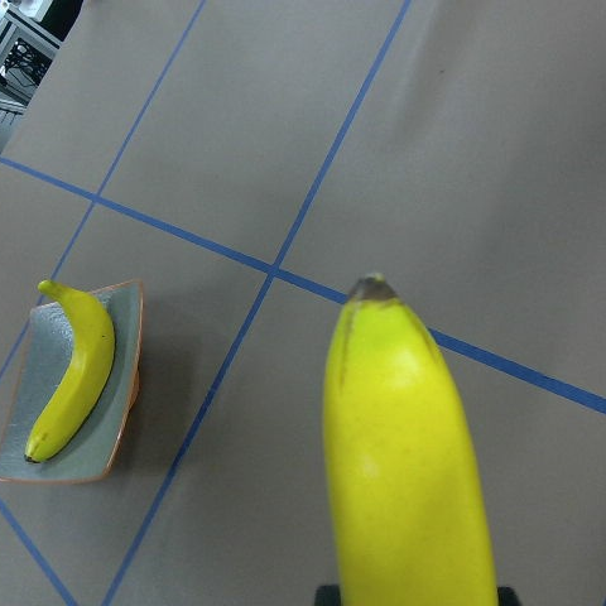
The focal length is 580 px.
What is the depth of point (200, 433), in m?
0.588
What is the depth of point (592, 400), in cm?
40.4
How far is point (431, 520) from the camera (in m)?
0.125
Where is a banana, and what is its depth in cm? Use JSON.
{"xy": [405, 493], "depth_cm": 12.6}
